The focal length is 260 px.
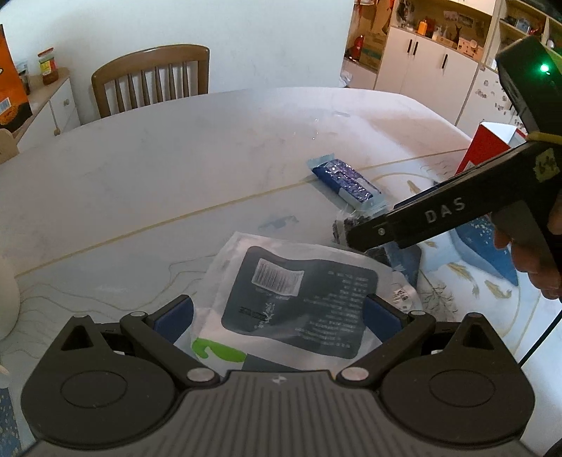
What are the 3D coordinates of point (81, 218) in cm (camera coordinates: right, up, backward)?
(-20.8, 1.7, -21.8)

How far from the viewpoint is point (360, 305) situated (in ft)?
0.456

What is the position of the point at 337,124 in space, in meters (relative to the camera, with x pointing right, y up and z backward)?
(0.093, 0.179, -0.394)

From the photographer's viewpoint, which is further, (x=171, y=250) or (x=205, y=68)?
(x=205, y=68)

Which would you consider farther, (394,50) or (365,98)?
(394,50)

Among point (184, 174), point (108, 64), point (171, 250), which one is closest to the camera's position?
point (171, 250)

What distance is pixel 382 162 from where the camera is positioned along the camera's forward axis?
0.337 m

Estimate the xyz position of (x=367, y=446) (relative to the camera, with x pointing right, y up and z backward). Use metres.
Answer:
(0.017, -0.040, -0.036)

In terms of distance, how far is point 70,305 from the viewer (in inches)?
6.29

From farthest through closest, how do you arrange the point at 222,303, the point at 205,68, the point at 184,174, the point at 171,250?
the point at 205,68, the point at 184,174, the point at 171,250, the point at 222,303

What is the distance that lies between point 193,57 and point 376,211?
0.892 meters

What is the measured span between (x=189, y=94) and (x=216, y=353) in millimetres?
1025

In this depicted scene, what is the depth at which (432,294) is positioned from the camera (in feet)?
0.677

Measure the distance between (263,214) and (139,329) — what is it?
0.593 feet

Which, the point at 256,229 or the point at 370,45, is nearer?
the point at 256,229

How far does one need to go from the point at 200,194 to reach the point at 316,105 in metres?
0.307

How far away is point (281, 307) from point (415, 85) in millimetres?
2484

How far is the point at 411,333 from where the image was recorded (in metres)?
0.077

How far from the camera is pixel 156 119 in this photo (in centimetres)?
35.7

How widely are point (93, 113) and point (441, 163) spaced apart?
115.6 cm

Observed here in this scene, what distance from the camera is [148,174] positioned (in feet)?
0.884

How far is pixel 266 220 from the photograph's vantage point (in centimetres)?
24.2

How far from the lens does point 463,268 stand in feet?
0.755
